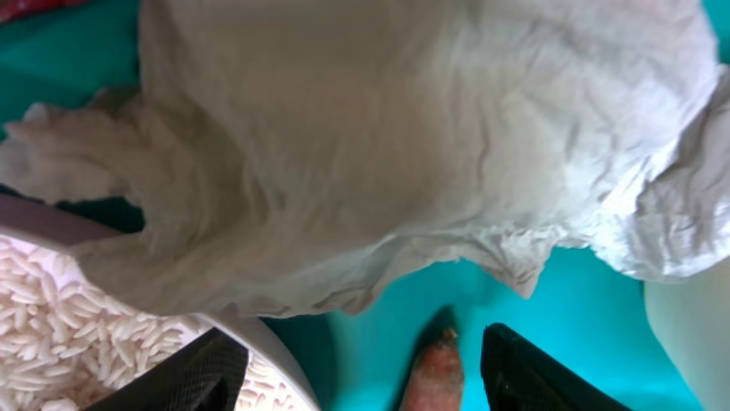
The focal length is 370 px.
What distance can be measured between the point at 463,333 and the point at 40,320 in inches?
4.31

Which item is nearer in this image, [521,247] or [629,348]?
[521,247]

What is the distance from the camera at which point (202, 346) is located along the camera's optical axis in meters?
0.075

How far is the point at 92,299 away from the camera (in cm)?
8.9

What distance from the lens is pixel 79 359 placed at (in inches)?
3.71

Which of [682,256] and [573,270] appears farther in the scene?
[573,270]

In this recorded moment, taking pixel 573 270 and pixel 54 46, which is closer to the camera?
pixel 54 46

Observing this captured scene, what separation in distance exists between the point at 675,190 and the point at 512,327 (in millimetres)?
59

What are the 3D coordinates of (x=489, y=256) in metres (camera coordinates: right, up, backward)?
(0.024, -0.009, -0.070)

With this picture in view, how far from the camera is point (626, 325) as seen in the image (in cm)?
11.7

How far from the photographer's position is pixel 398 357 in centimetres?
11.2

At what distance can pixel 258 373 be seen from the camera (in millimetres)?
106

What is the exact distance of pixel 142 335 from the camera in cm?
9.5

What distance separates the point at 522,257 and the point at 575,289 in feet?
0.164

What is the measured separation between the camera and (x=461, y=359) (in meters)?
0.115

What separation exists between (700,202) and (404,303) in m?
0.068

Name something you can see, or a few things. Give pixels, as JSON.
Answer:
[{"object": "crumpled white tissue", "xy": [399, 137]}]

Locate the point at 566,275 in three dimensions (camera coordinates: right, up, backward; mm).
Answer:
(57, -19, -104)
